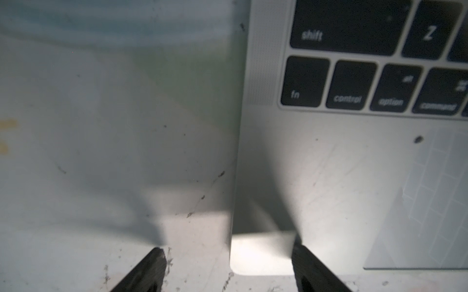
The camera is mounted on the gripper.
- In this picture, the laptop is left of the gripper or right?
- Pretty sure it's right.
- Relative to the claw's center line in the wrist camera, how far up or down is the laptop?
- It's 43 mm up.
